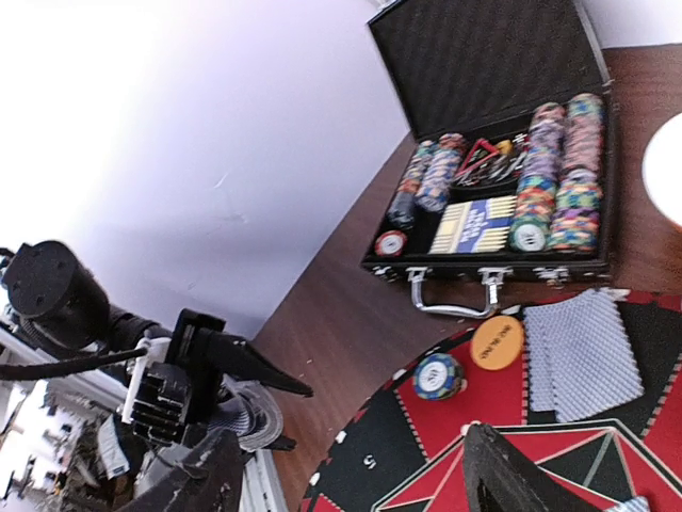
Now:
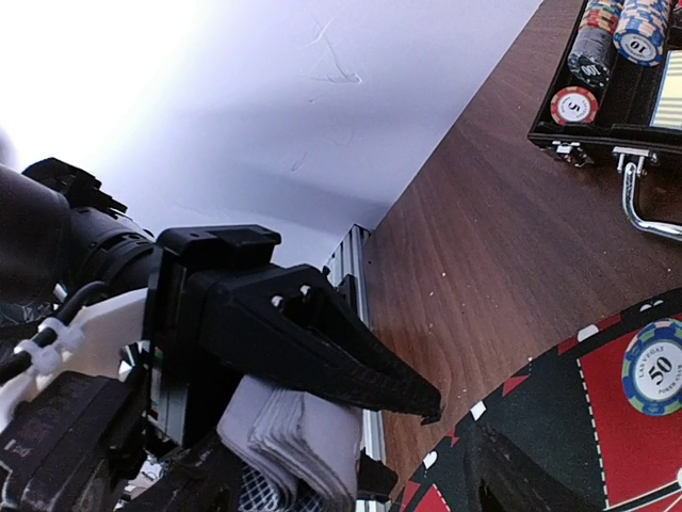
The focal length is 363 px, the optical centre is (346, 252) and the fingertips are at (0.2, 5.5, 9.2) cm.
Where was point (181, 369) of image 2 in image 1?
[194, 369]
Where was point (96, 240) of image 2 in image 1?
[115, 314]
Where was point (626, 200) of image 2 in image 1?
[415, 296]
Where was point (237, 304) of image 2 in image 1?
[224, 340]
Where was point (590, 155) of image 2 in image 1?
[399, 273]
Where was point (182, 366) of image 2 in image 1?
[195, 368]
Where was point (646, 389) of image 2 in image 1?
[426, 387]
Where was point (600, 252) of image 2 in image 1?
[404, 329]
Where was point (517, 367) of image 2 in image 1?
[361, 404]
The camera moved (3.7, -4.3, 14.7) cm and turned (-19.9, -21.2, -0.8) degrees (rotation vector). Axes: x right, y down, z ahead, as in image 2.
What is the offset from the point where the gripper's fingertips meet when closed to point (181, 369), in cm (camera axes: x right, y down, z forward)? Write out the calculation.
Match in image 1: (194, 369)
Lens distortion: too large to triangulate
Estimated depth: about 10.7 cm
Right of the camera: about -5.4 cm
Down from the camera: about 3.9 cm
From the fingertips = (right, down, depth) - fingertips = (-5.4, 3.9, 10.7) - (0.2, 5.5, 9.2) = (-5.6, -1.6, 1.5) cm
Would the fingertips close on that exact spot? no
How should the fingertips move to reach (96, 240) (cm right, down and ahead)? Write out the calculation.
Match in image 1: (115, 314)
Lens distortion: noticeable, but triangulation still works here
Corrected for the turn = (115, 314) rotated by (19.9, 21.2, 0.8) degrees = (274, 184)
Disparity in x = 274 - 96 = 178 px
Pixels from centre = 274 - 346 = -72 px
Depth = (focal length * move right - pixels from centre * move ahead) / disparity = (363 * 3.7 - (-72) * 14.7) / 178 = (1343.1 - (-1058.4)) / 178 = 2401.5 / 178 = 13.5 cm
Right of the camera: about -11.1 cm
Down from the camera: about -0.5 cm
From the fingertips = (right, down, depth) - fingertips = (-11.1, -0.5, 13.5) - (0.2, 5.5, 9.2) = (-11.3, -6.0, 4.3) cm
Would the fingertips close on that exact spot? no
